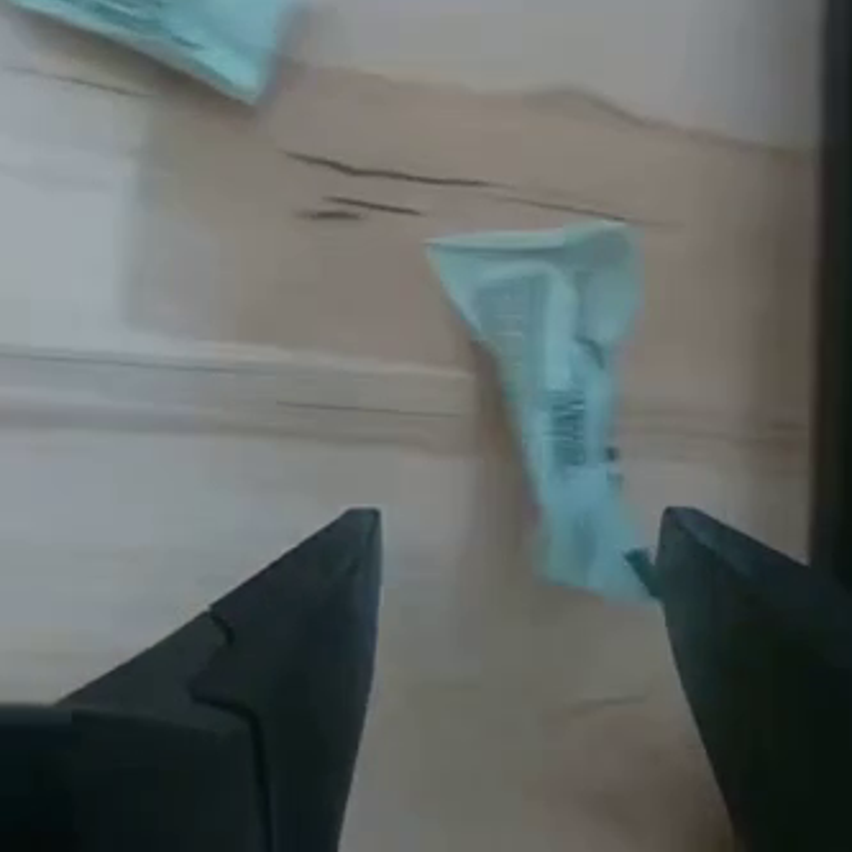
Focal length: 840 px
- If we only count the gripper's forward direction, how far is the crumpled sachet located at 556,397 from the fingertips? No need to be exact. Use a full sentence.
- The forward offset of the crumpled sachet located at 556,397 from the gripper's fingertips along the gripper's axis is 1cm.
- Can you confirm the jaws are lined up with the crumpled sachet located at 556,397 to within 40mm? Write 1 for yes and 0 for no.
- 1
